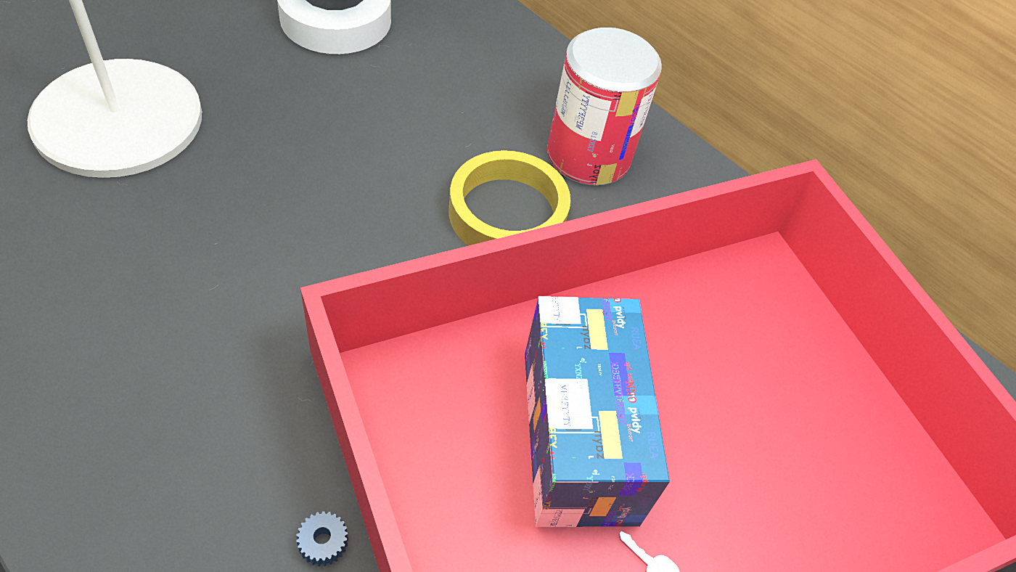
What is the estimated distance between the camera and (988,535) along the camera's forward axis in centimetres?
54.5

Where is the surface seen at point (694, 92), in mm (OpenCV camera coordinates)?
(251, -261, 1113)

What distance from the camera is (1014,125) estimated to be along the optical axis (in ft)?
2.697

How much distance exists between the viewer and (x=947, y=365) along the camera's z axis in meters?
0.554

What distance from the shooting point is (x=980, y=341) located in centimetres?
97.8

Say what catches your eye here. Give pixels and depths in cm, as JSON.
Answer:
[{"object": "box", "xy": [592, 414], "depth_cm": 48.3}, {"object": "gear", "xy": [326, 549], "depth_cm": 48.5}]

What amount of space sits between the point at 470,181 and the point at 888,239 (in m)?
0.595

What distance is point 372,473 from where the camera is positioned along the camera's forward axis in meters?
0.448

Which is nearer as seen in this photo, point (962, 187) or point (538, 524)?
point (538, 524)

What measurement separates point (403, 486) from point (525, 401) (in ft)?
0.335

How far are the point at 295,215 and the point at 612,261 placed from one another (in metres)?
0.249

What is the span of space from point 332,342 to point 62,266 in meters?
0.242

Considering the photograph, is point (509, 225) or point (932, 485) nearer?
point (932, 485)

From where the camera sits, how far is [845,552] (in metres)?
0.527

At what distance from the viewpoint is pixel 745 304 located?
25.08 inches

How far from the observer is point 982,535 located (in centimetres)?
54.5

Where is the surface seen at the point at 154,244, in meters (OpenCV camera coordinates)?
(-0.263, -0.031, 0.613)

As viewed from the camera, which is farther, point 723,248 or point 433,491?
point 723,248
